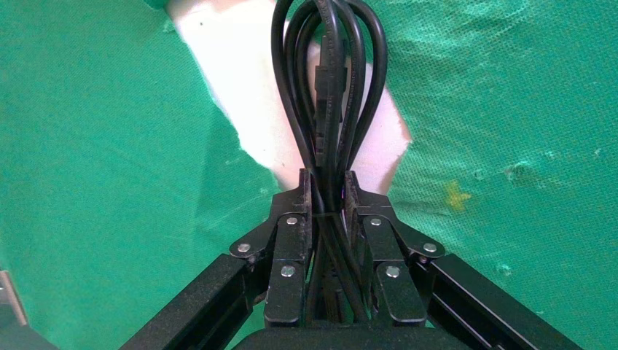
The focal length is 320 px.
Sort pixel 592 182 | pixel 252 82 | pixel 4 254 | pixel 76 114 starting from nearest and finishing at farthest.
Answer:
pixel 592 182, pixel 252 82, pixel 76 114, pixel 4 254

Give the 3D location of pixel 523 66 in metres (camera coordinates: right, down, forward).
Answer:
(0.092, -0.048, 0.135)

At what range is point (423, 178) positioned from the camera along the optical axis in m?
0.16

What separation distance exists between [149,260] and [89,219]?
0.07 metres

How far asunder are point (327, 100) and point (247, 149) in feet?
0.24

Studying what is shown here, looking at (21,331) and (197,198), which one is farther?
(21,331)

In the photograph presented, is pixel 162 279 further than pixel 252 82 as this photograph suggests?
Yes

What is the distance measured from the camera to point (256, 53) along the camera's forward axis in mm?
175

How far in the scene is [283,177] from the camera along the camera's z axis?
0.19 metres

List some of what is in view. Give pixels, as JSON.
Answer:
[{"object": "power cord", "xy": [328, 87]}]

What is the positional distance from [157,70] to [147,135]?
0.05m

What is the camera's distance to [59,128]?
0.837 ft

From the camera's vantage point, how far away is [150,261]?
27.0 cm

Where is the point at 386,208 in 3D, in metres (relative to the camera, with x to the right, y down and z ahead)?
(0.032, 0.012, 0.133)

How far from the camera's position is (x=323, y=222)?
150 mm

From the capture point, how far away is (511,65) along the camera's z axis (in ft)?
0.45

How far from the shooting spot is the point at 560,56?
0.13m

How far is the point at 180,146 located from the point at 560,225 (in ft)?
0.73
